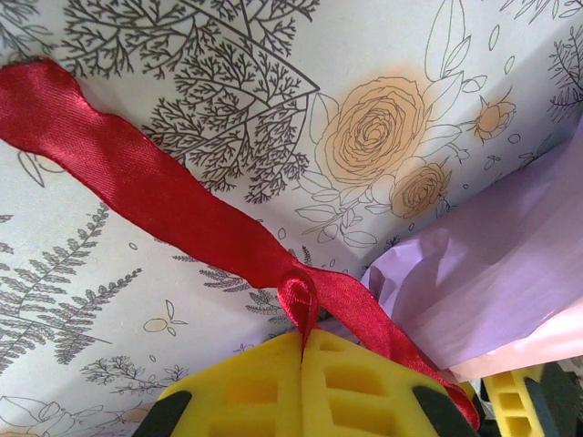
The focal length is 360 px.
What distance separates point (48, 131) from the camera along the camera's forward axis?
76 millimetres

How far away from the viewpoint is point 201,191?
3.92 inches

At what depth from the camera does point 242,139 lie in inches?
3.87

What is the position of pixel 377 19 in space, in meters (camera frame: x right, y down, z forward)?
(0.022, -0.052, 0.092)

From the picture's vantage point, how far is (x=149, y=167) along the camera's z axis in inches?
3.52

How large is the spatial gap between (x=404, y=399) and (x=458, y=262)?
0.08 m

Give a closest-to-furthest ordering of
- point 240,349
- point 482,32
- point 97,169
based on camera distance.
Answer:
1. point 97,169
2. point 482,32
3. point 240,349

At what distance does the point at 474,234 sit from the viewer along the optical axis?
0.13 meters

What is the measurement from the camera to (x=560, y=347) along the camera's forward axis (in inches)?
5.12

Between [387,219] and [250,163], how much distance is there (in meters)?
0.07

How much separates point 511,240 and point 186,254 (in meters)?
0.11

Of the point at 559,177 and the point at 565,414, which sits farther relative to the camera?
the point at 565,414

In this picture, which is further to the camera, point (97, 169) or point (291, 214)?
point (291, 214)

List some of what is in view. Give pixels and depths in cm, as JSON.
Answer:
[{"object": "paper", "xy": [492, 273], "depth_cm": 11.7}]

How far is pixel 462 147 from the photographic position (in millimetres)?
140

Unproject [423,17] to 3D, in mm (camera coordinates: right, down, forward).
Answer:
(36, -56, 97)

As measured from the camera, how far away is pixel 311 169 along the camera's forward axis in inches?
4.53
